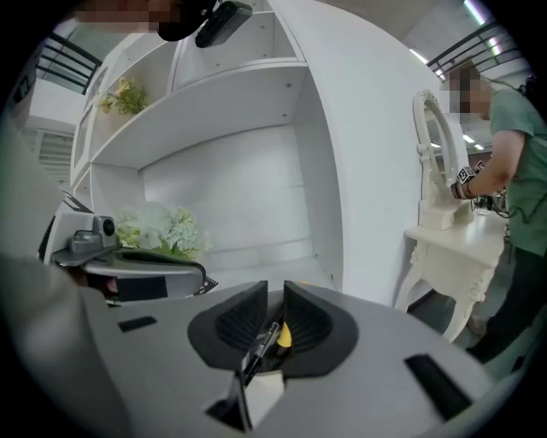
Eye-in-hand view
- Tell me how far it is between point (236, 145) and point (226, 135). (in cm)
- 5 cm
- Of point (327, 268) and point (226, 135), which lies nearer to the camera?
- point (327, 268)
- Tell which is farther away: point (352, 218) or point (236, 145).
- point (236, 145)
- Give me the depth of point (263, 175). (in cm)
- 44 cm
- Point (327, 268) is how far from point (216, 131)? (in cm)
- 55 cm
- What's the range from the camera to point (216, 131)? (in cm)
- 36 cm
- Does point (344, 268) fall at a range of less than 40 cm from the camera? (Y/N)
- Y
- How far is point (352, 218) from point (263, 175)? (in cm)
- 32 cm
